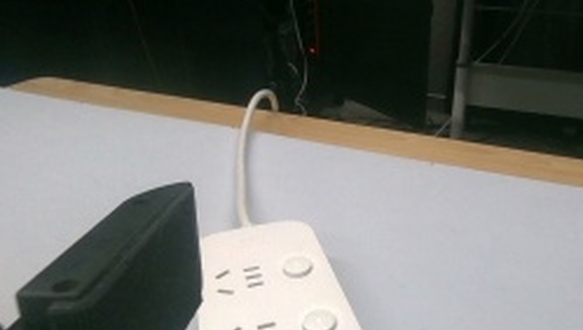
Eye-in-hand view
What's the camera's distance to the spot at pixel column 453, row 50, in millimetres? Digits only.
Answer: 2048
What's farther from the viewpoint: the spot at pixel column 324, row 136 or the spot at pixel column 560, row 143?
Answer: spot at pixel column 560, row 143
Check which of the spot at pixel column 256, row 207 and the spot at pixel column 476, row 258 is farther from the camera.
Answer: spot at pixel column 256, row 207
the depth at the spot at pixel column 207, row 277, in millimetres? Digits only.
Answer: 261
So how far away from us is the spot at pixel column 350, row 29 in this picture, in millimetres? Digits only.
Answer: 2246
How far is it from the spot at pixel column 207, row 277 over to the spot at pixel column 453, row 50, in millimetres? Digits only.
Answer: 1994
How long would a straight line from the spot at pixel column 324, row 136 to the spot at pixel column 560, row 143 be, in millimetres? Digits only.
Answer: 1675
